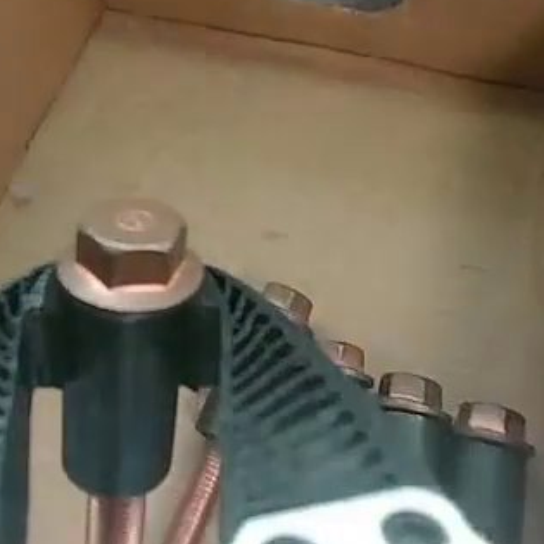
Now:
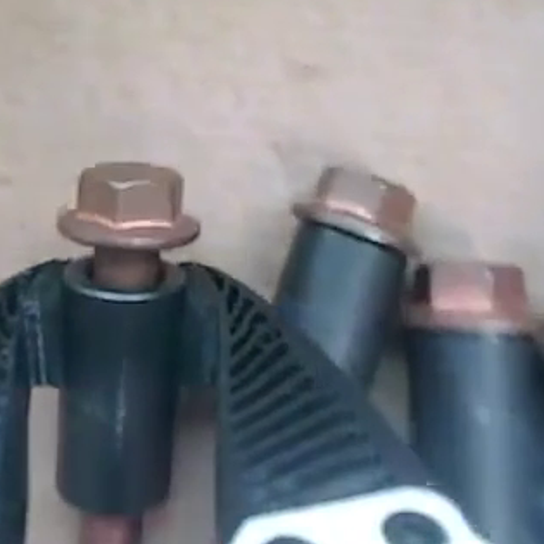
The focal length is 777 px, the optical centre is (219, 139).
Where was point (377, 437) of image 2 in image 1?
on the gripper
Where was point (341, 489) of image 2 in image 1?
on the gripper
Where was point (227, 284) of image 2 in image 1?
on the gripper
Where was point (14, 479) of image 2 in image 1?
on the gripper
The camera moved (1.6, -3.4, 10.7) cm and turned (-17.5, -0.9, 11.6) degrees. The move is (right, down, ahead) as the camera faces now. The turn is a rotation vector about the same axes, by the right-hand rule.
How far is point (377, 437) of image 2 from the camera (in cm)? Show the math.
Same point in image 1: it moves with the camera, so can't triangulate
Depth by eye ≈ 8.9 cm
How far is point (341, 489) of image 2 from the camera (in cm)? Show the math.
Same point in image 1: it moves with the camera, so can't triangulate
Depth by eye ≈ 8.2 cm
